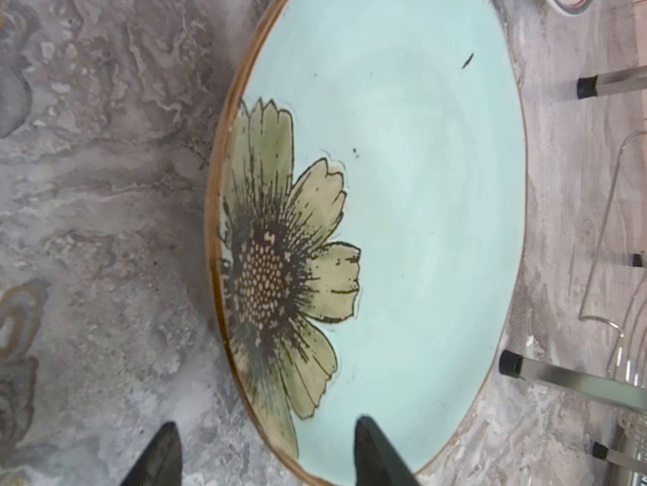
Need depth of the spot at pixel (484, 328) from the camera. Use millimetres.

223 mm

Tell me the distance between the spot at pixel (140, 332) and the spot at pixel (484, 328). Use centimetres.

18.2 cm

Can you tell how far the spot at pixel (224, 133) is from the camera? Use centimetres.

9.1 cm

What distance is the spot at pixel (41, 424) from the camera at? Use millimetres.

89 mm

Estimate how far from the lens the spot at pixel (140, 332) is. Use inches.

4.1 in

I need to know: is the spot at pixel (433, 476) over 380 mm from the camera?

No

